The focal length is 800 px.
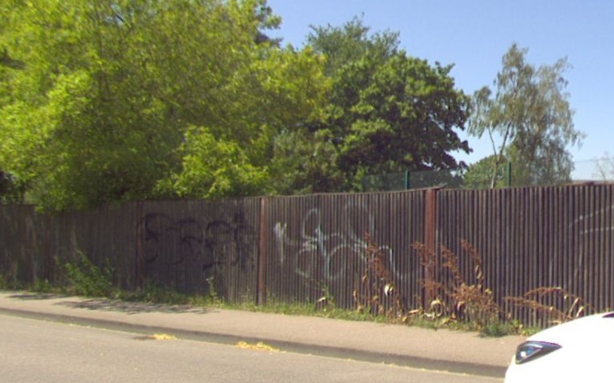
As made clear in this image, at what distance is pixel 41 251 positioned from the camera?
69.8ft

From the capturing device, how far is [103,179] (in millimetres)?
19085

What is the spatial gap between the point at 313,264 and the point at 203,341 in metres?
2.76

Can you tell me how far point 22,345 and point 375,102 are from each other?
55.6m

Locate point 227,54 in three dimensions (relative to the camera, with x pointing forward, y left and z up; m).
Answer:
(19.42, 1.76, 3.13)

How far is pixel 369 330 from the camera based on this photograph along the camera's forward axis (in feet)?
38.1

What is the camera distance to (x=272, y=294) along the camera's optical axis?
1489 cm

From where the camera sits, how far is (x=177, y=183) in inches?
668

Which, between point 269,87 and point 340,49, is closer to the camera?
point 269,87

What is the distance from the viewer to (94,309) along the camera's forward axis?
53.1ft

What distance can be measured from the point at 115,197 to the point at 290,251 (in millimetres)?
5864

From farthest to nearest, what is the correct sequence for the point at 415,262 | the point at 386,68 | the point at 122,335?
the point at 386,68 > the point at 122,335 > the point at 415,262

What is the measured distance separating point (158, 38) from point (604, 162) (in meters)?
10.7

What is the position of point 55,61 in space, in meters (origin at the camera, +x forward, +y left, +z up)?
(17.41, 4.93, 2.55)

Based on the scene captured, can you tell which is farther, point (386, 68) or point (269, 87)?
point (386, 68)

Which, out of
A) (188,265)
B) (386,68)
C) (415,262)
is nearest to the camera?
(415,262)

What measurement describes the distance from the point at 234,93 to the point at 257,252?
11.7ft

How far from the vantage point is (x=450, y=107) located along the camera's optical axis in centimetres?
6842

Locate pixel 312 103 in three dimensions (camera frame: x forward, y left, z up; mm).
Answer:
(19284, -196, 2023)

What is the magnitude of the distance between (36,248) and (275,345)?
12156mm

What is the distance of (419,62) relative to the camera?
220ft

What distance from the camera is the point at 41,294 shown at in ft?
65.3

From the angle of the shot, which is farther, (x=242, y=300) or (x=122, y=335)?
(x=242, y=300)
